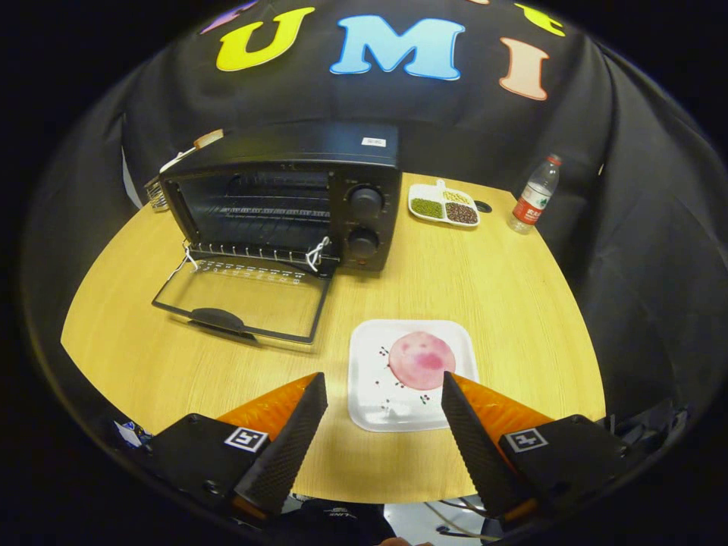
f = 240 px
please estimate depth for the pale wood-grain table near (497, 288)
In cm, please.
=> Approx. 35.4cm
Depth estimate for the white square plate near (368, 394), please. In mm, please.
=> Approx. 233mm
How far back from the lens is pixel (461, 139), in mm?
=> Approx. 558mm
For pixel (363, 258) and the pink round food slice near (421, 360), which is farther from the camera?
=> Pixel (363, 258)
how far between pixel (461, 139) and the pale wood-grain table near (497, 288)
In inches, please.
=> Approx. 20.3in
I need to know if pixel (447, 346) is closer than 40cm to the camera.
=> Yep
